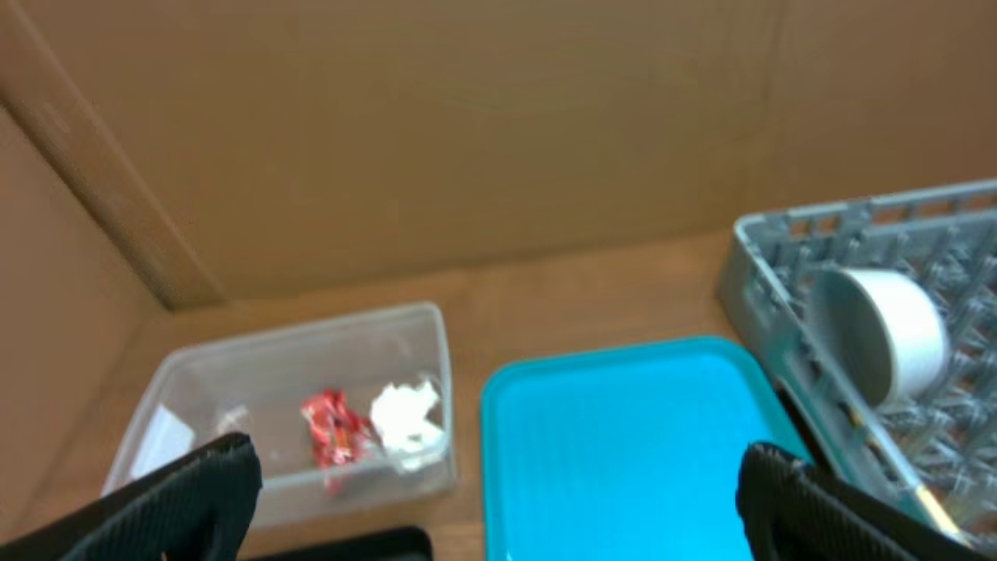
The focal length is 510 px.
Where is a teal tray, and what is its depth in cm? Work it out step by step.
Pixel: (620, 427)
Opposite edges: (483, 455), (802, 447)
Span in the image = √((802 − 483)² + (455 − 447)²) = 319 px
Physical span ≈ 30.7 cm
Distance = focal length × physical span ÷ span in the image = 510 × 30.7 ÷ 319 = 49.1 cm
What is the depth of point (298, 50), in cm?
55.8
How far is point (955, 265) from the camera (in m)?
0.602
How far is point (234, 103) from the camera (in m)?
0.597
